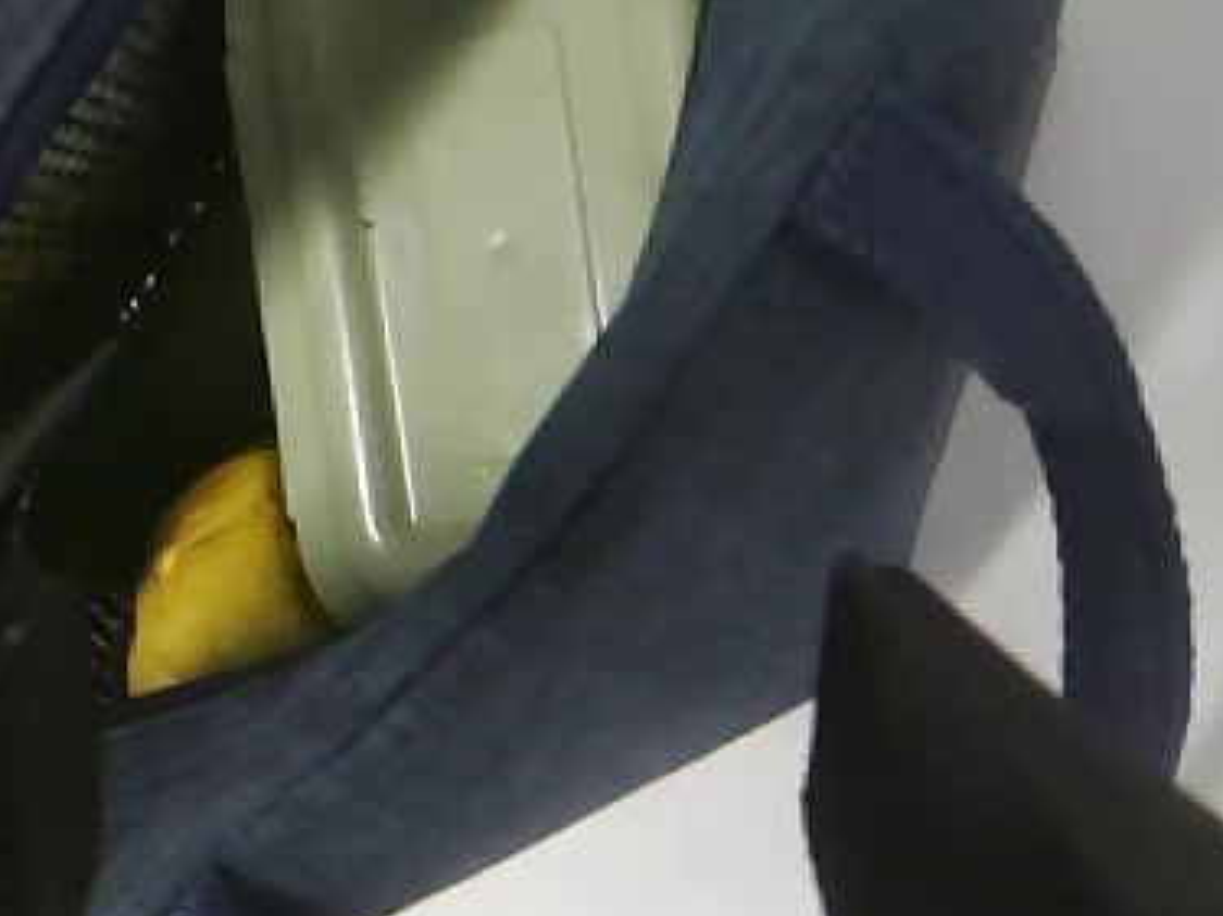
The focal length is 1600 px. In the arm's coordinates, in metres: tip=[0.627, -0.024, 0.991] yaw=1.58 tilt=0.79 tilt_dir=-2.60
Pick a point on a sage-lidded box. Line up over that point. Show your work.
Sage-lidded box: pixel (458, 167)
Spot straight below the gripper: (928, 709)
Gap right in the picture ≈ -0.055 m
Gap up in the picture ≈ 0.089 m
Picture right, in the arm's axes = (cos(yaw), sin(yaw)) = (cos(1.58), sin(1.58)) = (-0.009, 1.000)
Picture up, in the arm's axes = (-sin(yaw), cos(yaw)) = (-1.000, -0.009)
Move = gap right × picture right + gap up × picture up = -0.055 × (-0.009, 1.000) + 0.089 × (-1.000, -0.009) = (-0.089, -0.056) m
Goal = tip + move = (0.627, -0.024) + (-0.089, -0.056) = (0.538, -0.080) m
Length of the move = √((-0.089)² + (-0.056)²) = 0.105 m
Lined up before the move (within 0.02 m)? 0.105 ≥ 0.02, so no
